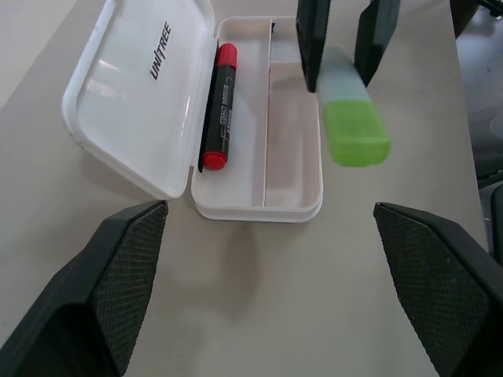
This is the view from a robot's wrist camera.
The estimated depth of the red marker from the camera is 9 inches.
